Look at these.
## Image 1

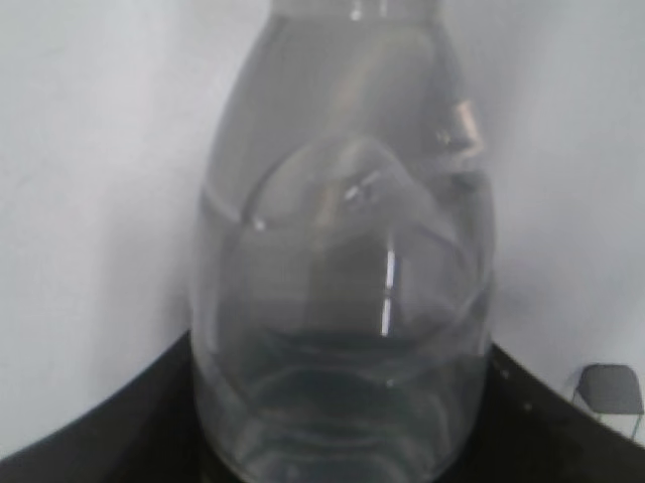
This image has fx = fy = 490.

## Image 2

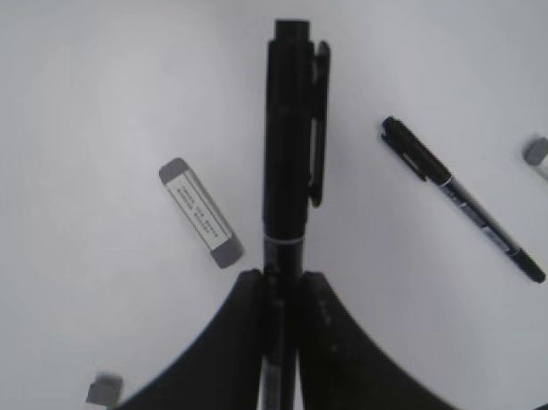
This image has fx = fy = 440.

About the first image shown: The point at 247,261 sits 126 millimetres from the camera.
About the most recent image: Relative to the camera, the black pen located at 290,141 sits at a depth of 94 millimetres.
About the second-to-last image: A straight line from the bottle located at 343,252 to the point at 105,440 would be 72 millimetres long.
